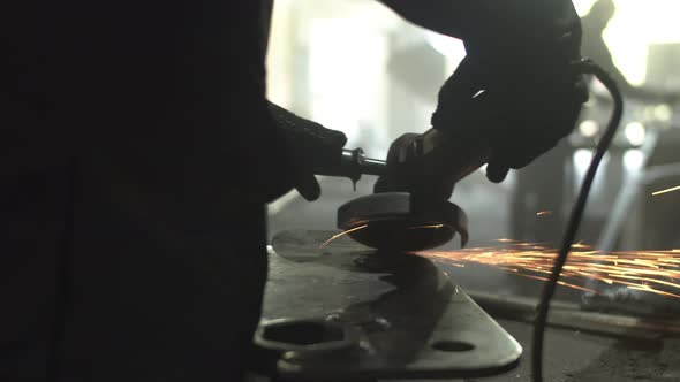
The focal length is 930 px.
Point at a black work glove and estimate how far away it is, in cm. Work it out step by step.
Pixel: (307, 149)
Edges: (274, 104), (320, 192)
Apparent size = √((320 - 274)² + (192 - 104)²) = 99 px
Physical size ≈ 9.3 cm
Depth = focal length × physical size / apparent size = 930 × 9.3 / 99 = 87.4 cm
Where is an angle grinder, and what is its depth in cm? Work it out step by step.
Pixel: (405, 203)
Edges: (338, 221), (485, 161)
Apparent size = √((485 - 338)² + (221 - 161)²) = 159 px
Physical size ≈ 15.5 cm
Depth = focal length × physical size / apparent size = 930 × 15.5 / 159 = 90.7 cm
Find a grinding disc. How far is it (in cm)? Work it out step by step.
Pixel: (401, 221)
Edges: (338, 218), (467, 226)
Apparent size = √((467 - 338)² + (226 - 218)²) = 129 px
Physical size ≈ 12.8 cm
Depth = focal length × physical size / apparent size = 930 × 12.8 / 129 = 92.3 cm
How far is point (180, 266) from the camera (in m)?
0.643
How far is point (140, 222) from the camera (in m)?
0.633
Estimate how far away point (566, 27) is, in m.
0.768
